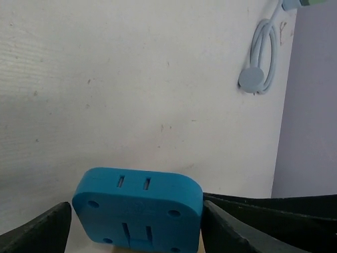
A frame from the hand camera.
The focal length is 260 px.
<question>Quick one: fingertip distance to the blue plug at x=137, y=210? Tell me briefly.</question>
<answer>The distance separating the blue plug at x=137, y=210 from the fingertips is 0.025 m.</answer>
